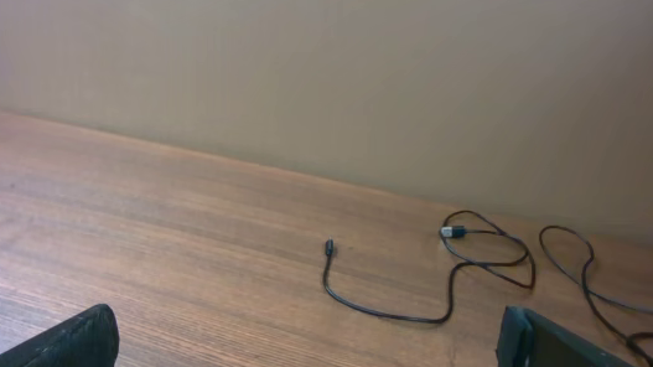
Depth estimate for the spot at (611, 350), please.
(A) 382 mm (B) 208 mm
A

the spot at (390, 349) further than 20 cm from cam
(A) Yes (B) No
A

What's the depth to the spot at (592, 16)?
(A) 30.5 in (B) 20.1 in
B

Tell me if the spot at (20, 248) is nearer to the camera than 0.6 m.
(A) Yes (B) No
A

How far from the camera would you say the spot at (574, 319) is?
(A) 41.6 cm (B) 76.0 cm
A

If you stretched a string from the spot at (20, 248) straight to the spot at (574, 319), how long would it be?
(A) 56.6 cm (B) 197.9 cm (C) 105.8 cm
A

